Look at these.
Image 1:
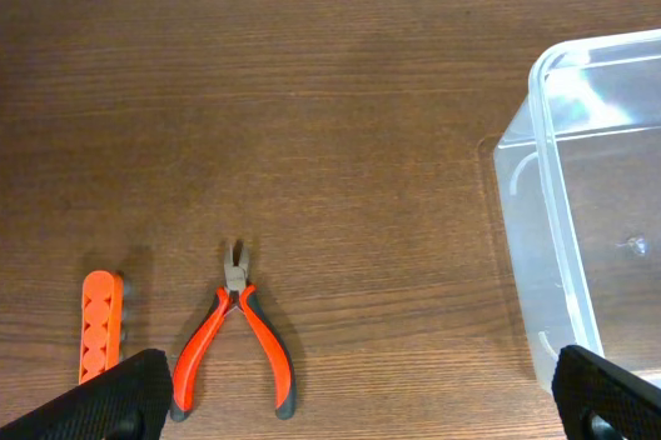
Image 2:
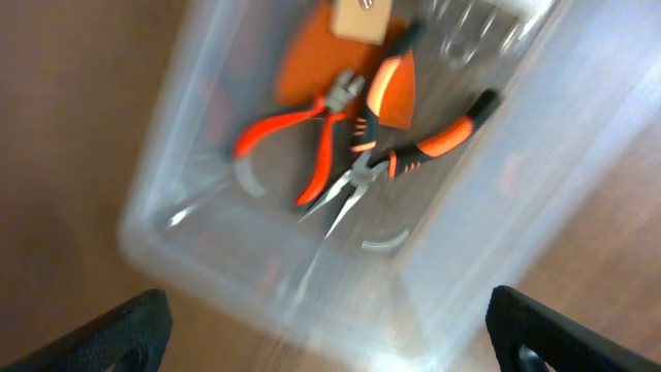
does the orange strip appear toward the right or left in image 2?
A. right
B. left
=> A. right
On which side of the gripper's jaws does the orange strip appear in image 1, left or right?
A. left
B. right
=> A. left
